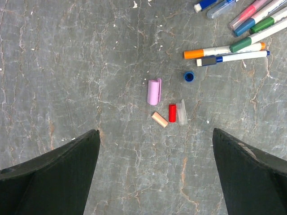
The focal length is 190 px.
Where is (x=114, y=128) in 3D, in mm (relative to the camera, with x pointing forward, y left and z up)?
(367, 53, -39)

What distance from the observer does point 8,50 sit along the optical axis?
36.6 cm

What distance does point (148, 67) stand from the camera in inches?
12.92

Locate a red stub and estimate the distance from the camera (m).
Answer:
[172,112], 0.332 m

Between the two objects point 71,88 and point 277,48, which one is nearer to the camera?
point 277,48

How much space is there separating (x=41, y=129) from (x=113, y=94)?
16.9 centimetres

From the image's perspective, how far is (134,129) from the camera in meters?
0.36

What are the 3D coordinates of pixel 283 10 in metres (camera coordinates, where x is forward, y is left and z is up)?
(0.267, -0.204, 0.142)

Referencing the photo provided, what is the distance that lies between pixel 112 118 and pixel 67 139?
0.345ft

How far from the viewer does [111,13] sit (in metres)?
0.32

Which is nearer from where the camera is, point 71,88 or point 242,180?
point 242,180

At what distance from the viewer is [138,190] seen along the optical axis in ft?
1.29

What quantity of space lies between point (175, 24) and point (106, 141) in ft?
0.80

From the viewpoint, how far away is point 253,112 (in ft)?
1.03

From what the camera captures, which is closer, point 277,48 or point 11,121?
point 277,48

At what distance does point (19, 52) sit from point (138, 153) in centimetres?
28.2

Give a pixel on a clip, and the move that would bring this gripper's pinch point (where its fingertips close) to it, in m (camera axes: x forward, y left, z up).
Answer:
(154, 91), offset (0.167, -0.009, 0.045)

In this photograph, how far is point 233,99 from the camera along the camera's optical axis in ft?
1.04

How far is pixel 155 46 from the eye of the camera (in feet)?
1.04
